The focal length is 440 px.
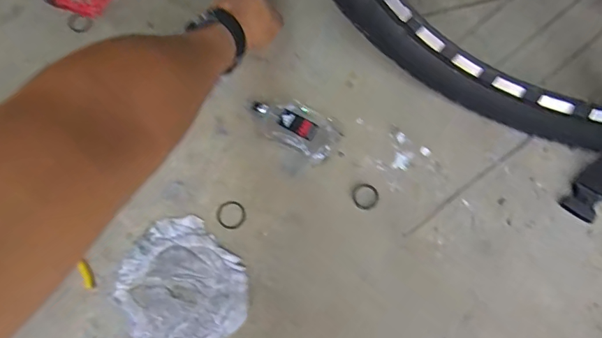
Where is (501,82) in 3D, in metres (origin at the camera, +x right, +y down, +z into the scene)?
(0.250, -0.108, 0.552)

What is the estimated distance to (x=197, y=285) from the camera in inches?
21.09

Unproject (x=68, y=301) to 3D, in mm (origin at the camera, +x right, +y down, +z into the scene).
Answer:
(-293, 166, 553)

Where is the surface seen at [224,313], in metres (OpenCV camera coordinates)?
(-0.093, 0.177, 0.538)

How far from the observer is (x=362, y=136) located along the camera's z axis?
606mm

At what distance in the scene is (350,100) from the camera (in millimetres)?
625

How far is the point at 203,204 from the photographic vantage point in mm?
583

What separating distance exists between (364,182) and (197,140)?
0.23m

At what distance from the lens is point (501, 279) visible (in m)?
0.56

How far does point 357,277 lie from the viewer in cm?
56.4

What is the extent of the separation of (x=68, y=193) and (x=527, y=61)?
2.147 ft

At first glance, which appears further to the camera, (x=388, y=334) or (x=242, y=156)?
(x=242, y=156)

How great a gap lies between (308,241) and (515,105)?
339mm

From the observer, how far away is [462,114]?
607 millimetres

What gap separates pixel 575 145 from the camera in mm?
583

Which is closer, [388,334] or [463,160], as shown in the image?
[388,334]

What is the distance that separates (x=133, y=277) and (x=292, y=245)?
204 millimetres

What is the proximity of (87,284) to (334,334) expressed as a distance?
317mm

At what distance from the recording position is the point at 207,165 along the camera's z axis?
594 mm

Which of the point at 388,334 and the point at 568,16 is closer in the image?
the point at 388,334

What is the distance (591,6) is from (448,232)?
1.245ft
